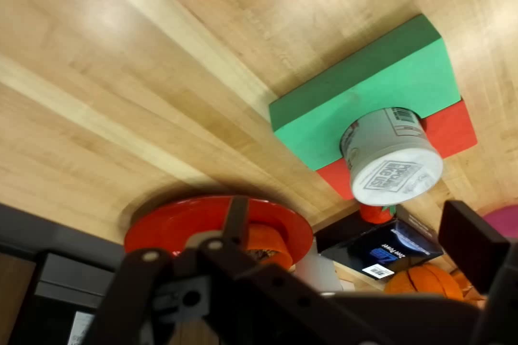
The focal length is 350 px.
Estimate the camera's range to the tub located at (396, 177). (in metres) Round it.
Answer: 0.30
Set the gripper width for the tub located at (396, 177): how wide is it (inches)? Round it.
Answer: 3
